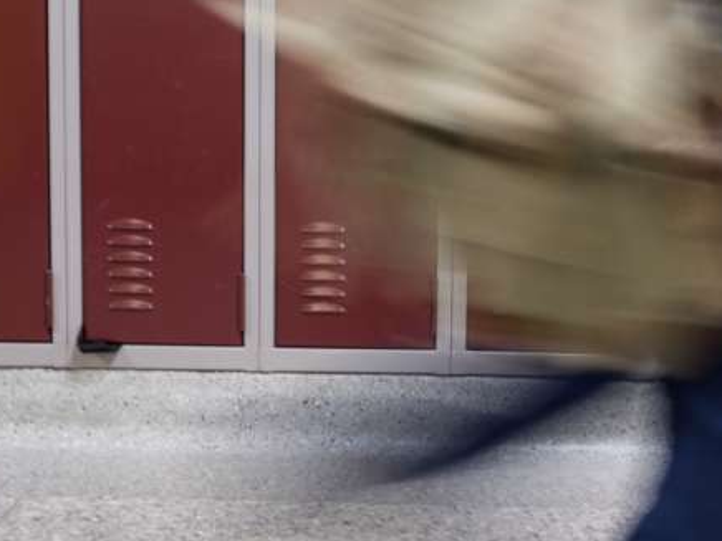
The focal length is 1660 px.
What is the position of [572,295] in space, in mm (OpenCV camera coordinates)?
(189, 22, 1475)

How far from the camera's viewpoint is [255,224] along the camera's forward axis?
11.9 ft

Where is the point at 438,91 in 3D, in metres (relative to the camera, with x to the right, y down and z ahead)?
(0.07, -0.15, 1.43)

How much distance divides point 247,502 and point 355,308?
2.31 ft

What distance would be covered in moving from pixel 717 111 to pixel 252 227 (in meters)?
2.22

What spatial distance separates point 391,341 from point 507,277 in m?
2.16

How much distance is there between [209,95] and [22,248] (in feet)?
1.75

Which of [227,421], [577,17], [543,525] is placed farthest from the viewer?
[227,421]

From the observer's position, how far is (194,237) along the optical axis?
144 inches

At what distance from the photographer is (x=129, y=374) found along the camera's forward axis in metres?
3.68

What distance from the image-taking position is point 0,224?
3.67 meters

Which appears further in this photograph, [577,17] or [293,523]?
[293,523]

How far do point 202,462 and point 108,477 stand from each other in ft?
0.77

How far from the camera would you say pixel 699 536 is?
1624 mm

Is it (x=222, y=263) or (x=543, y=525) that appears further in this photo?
(x=222, y=263)

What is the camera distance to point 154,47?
11.8 ft

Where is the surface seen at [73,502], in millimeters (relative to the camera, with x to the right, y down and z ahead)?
(-519, 421, 3015)

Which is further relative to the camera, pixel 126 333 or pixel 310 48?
pixel 126 333

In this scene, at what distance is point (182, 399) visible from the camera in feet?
11.9

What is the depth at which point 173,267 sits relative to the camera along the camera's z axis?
3663 mm

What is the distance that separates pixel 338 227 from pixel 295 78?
33 centimetres

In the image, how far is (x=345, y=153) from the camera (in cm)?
151

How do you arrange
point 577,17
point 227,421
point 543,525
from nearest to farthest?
point 577,17
point 543,525
point 227,421
